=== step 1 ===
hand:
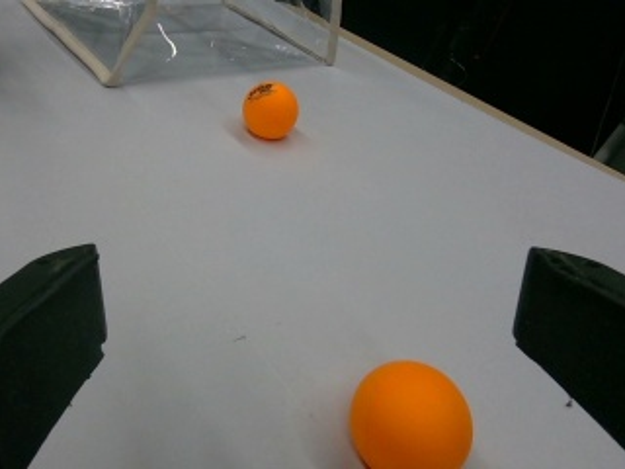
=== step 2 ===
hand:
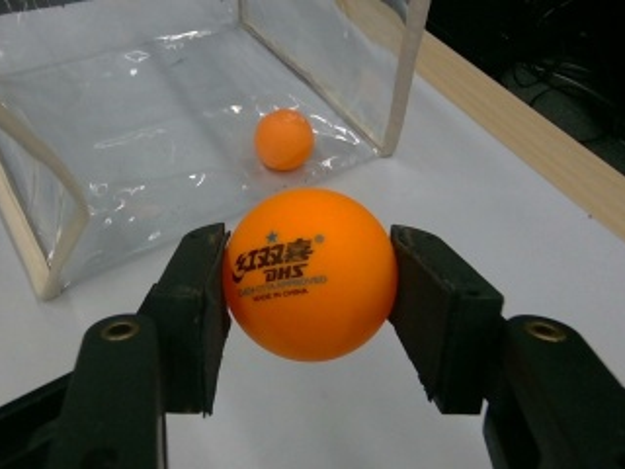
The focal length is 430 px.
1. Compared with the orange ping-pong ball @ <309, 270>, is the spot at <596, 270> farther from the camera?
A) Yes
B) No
A
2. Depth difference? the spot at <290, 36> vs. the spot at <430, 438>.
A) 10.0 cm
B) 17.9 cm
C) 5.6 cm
B
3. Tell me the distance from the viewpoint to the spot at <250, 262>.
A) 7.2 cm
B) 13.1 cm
A
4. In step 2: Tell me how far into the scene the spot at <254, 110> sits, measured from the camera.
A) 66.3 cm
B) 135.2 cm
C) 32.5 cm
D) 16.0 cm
C
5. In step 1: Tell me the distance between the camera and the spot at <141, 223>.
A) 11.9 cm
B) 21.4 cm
B
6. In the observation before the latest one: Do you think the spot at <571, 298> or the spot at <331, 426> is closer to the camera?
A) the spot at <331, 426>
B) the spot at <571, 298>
B
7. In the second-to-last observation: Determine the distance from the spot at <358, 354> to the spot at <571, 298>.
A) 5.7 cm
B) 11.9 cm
B
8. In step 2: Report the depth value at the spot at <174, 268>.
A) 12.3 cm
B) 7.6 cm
B
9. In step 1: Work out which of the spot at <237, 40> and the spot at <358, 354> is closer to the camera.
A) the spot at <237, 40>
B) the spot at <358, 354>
B
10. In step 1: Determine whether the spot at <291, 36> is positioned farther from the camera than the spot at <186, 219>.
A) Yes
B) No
A
